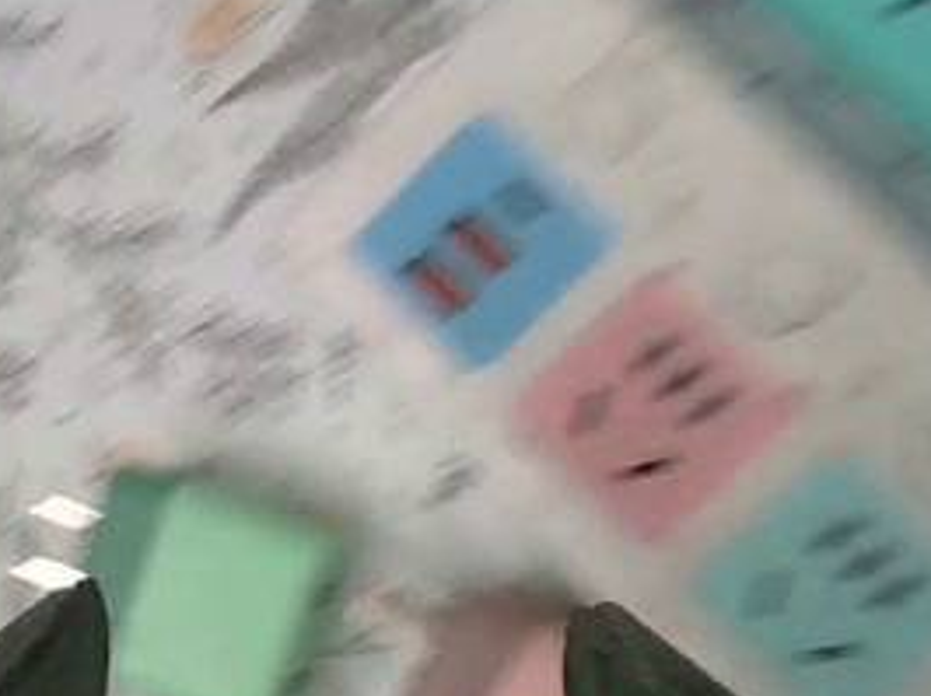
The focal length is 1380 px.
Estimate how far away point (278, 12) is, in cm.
28.7
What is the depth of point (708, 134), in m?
0.232
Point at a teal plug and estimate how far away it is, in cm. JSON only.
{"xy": [222, 582], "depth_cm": 25.7}
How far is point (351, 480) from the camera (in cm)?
27.6
